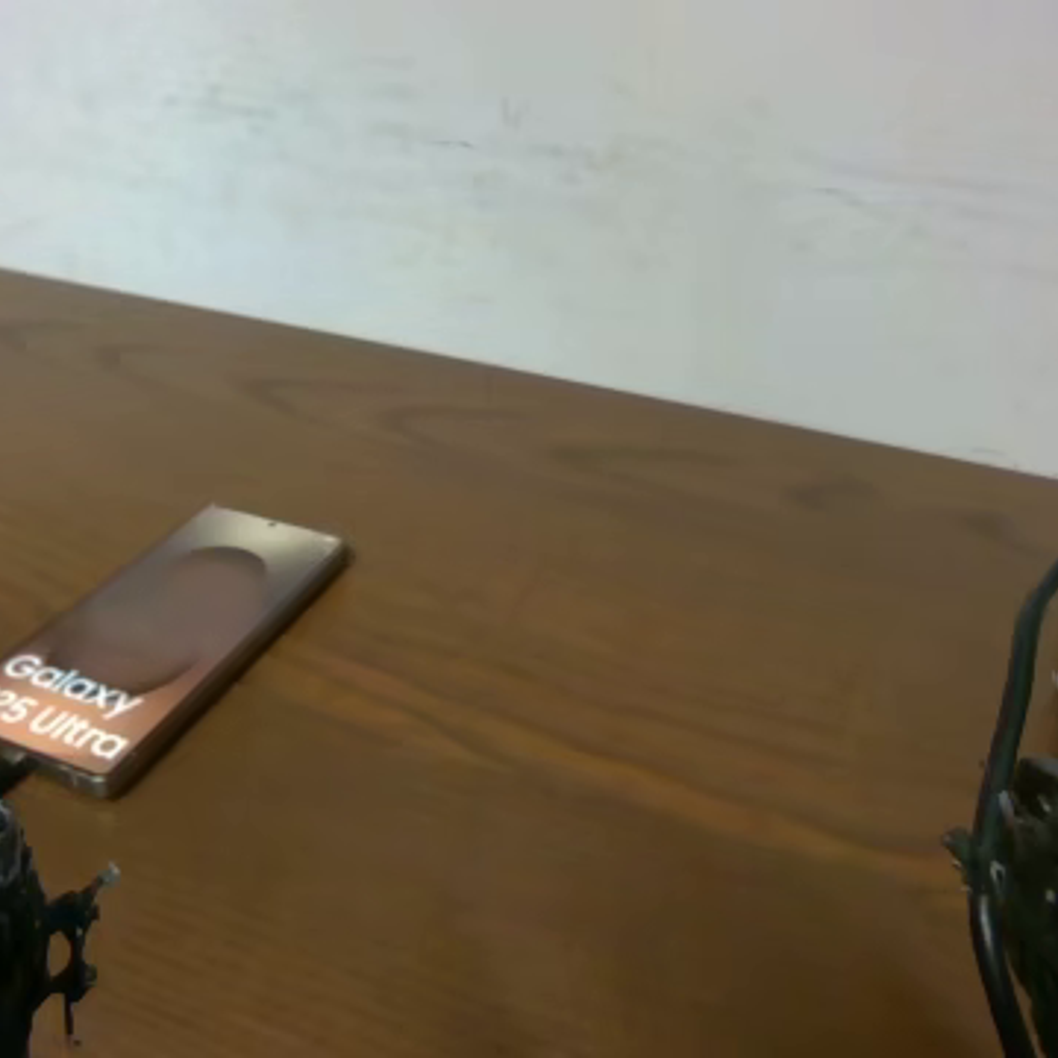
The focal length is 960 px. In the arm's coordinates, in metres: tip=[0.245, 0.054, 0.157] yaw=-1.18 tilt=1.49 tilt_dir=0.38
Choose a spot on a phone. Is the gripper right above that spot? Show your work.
Phone: pixel (89, 700)
Going straight down, the gripper lands: below the picture
Gap right in the picture ≈ -0.129 m
Gap up in the picture ≈ 0.195 m
Picture right, in the arm's axes = (cos(yaw), sin(yaw)) = (cos(-1.18), sin(-1.18)) = (0.381, -0.925)
Picture up, in the arm's axes = (-sin(yaw), cos(yaw)) = (0.925, 0.381)
Move = gap right * picture right + gap up * picture up = -0.129 * (0.381, -0.925) + 0.195 * (0.925, 0.381) = (0.131, 0.194) m
Goal = tip + move = (0.245, 0.054) + (0.131, 0.194) = (0.376, 0.248) m
Length of the move = sqrt(0.131^2 + 0.194^2) = 0.234 m
Lined up (within 0.02 m)? 0.234 >= 0.02, so no
